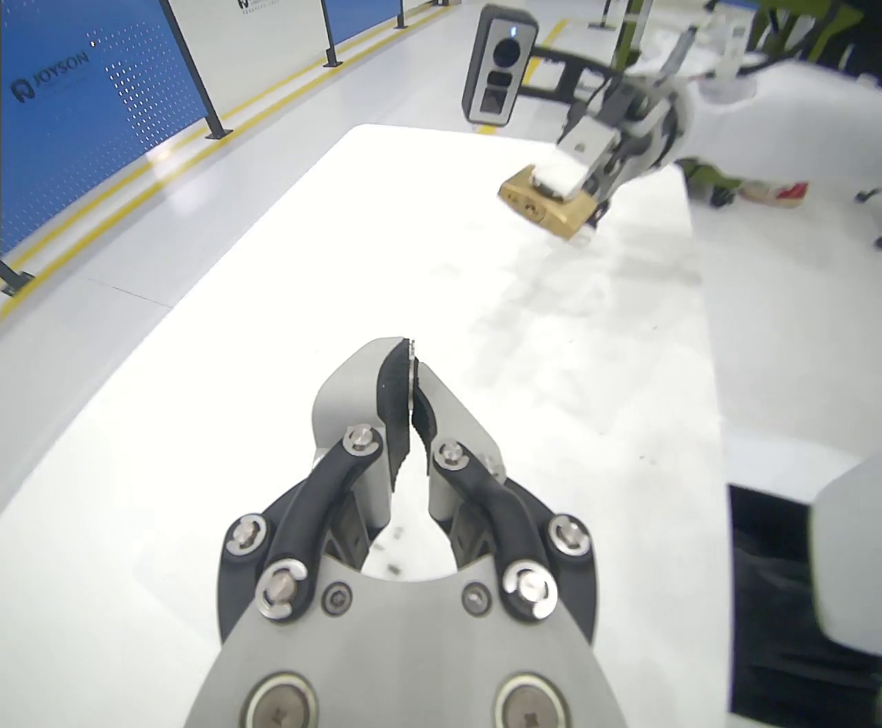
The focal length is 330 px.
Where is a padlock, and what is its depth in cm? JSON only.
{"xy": [548, 203], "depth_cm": 16.2}
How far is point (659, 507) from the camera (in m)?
0.248
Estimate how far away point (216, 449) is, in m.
0.290
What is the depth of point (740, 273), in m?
1.252
